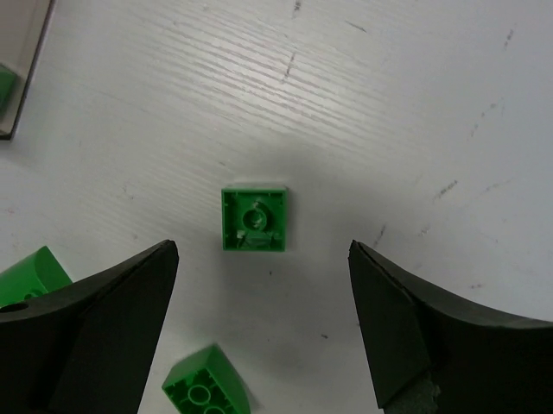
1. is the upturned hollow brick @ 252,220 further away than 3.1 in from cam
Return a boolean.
True
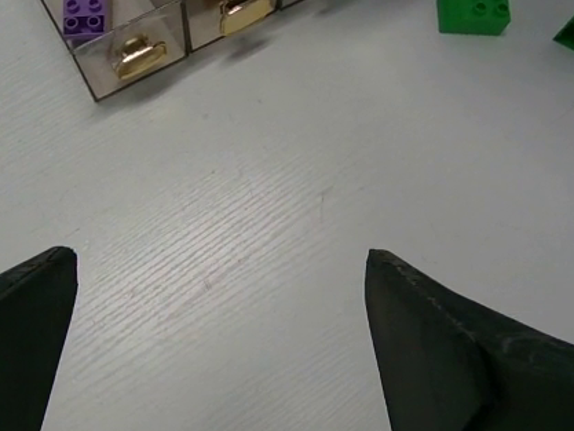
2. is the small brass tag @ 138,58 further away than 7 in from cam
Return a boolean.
True
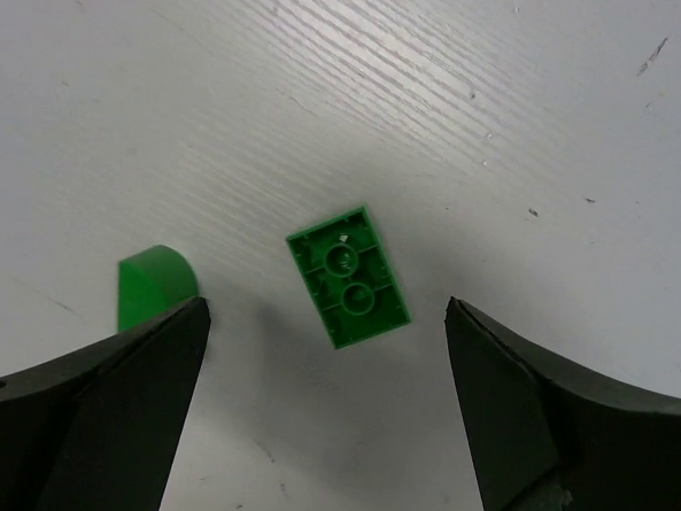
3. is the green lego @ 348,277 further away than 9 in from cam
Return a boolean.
False
